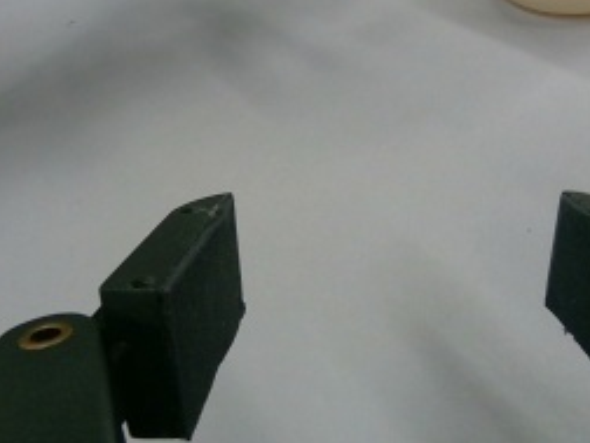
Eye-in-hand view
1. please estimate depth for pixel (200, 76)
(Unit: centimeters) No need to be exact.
Roughly 31 centimeters from the viewpoint.
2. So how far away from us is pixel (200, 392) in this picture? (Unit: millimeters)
84 millimeters or so.
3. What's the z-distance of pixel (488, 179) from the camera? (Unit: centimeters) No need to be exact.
19 centimeters.
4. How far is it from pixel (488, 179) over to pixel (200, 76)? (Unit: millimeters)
Close to 188 millimeters.
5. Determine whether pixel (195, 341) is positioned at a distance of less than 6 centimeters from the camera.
no
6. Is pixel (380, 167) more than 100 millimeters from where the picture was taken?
yes
